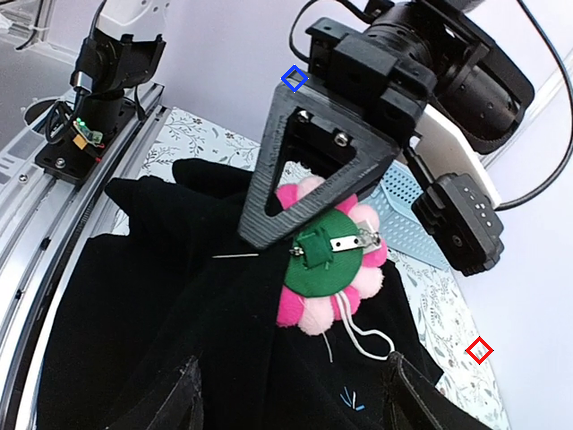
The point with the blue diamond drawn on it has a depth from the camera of 13.7 centimetres.
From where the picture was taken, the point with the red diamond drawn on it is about 50.5 centimetres away.
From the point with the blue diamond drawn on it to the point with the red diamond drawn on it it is 64.4 centimetres.
